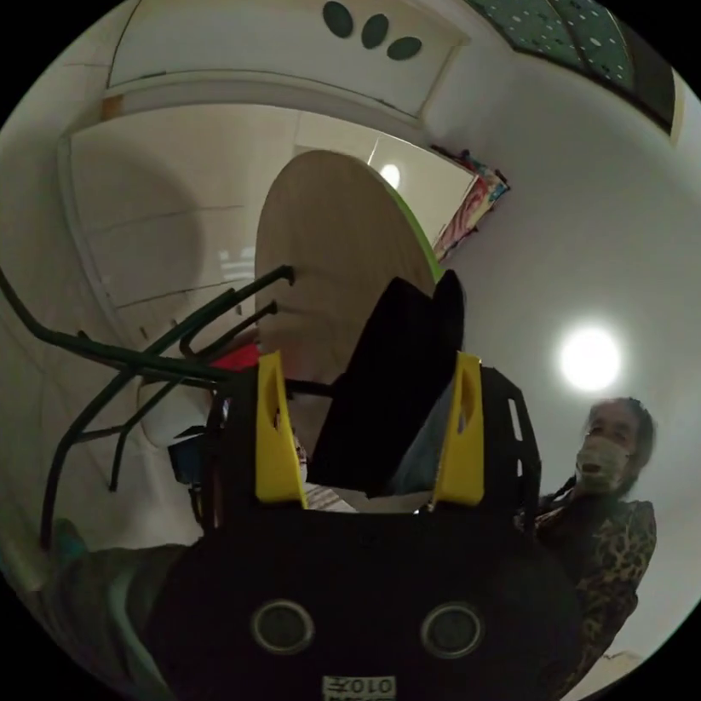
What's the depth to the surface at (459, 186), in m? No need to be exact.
roughly 1.27 metres
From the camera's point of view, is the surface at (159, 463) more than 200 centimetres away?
nope
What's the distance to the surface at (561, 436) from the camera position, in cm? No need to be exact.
roughly 176 centimetres
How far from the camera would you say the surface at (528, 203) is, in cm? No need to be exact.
roughly 141 centimetres
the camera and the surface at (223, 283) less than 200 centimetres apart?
yep
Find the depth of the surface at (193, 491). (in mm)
roughly 1438 millimetres
